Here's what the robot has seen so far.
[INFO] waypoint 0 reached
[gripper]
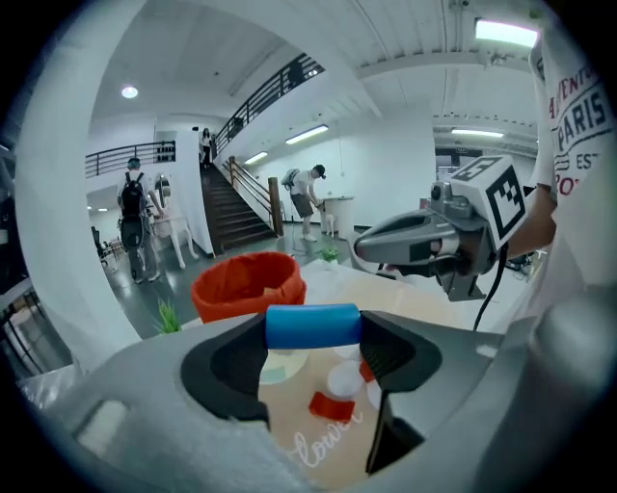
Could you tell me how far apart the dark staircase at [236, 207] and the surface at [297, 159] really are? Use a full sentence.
The distance of the dark staircase at [236, 207] from the surface at [297, 159] is about 2.13 m.

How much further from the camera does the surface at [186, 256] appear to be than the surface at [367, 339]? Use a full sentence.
The depth offset of the surface at [186, 256] relative to the surface at [367, 339] is 2.18 m.

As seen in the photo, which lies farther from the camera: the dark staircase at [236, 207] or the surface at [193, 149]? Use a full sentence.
In this photo, of the dark staircase at [236, 207] and the surface at [193, 149], the more distant one is the dark staircase at [236, 207].

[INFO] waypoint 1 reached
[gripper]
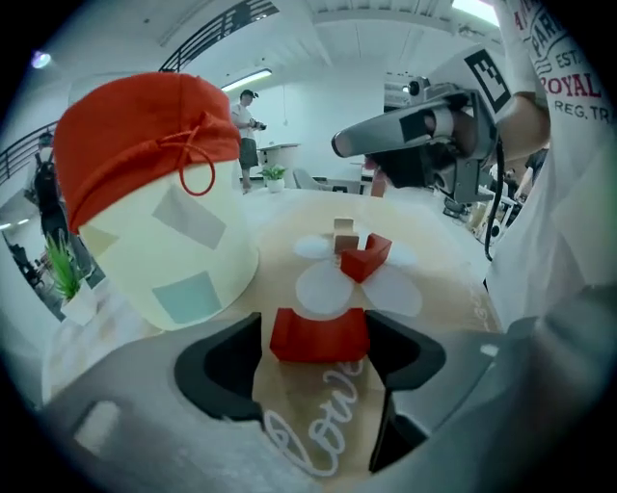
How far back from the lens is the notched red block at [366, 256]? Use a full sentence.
The depth of the notched red block at [366, 256] is 0.14 m.

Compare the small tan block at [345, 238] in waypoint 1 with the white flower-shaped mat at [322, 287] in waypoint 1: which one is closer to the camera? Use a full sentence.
Depth-wise, of the small tan block at [345, 238] in waypoint 1 and the white flower-shaped mat at [322, 287] in waypoint 1, the nearer is the white flower-shaped mat.

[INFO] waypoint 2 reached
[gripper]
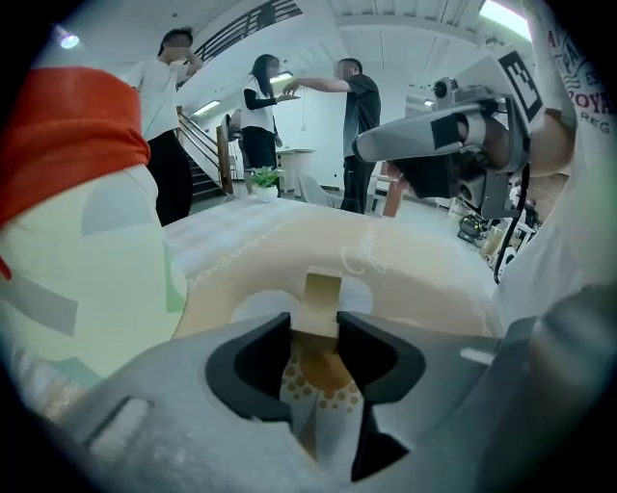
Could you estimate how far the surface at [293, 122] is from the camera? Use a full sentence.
The distance from the camera to the surface at [293, 122] is 2.58 m.

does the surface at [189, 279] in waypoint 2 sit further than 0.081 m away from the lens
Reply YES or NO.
YES

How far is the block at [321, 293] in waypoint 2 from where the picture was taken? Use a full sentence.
The z-distance from the camera to the block at [321, 293] in waypoint 2 is 0.12 m.

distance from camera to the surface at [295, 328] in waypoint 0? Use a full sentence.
Relative to the camera, the surface at [295, 328] in waypoint 0 sits at a depth of 0.07 m.

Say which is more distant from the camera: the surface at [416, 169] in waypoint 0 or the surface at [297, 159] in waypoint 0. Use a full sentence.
Given the surface at [416, 169] in waypoint 0 and the surface at [297, 159] in waypoint 0, the farther one from the lens is the surface at [297, 159] in waypoint 0.

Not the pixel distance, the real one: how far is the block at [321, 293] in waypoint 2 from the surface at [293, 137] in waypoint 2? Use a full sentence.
The block at [321, 293] in waypoint 2 and the surface at [293, 137] in waypoint 2 sit about 3.53 m from each other.

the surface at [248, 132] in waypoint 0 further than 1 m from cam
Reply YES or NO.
YES

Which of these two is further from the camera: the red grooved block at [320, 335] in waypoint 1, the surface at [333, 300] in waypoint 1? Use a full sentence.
Checking the red grooved block at [320, 335] in waypoint 1 against the surface at [333, 300] in waypoint 1, the farther from the camera turns out to be the surface at [333, 300] in waypoint 1.

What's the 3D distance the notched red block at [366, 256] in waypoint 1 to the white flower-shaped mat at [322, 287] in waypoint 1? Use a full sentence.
The 3D distance between the notched red block at [366, 256] in waypoint 1 and the white flower-shaped mat at [322, 287] in waypoint 1 comes to 0.06 m.

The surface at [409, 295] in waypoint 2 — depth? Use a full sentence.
The camera's distance to the surface at [409, 295] in waypoint 2 comes out to 0.13 m.

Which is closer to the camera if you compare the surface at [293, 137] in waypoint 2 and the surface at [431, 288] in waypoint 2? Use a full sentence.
Measured from the camera, the closer of the surface at [293, 137] in waypoint 2 and the surface at [431, 288] in waypoint 2 is the surface at [431, 288] in waypoint 2.

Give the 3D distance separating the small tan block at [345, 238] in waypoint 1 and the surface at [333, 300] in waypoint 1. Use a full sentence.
The estimated distance from the surface at [333, 300] in waypoint 1 to the small tan block at [345, 238] in waypoint 1 is 0.08 m.

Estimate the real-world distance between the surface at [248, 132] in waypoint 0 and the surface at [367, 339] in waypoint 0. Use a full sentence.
The actual distance between the surface at [248, 132] in waypoint 0 and the surface at [367, 339] in waypoint 0 is close to 4.46 m.

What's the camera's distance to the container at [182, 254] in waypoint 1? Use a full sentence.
The photo places the container at [182, 254] in waypoint 1 at a depth of 0.08 m.

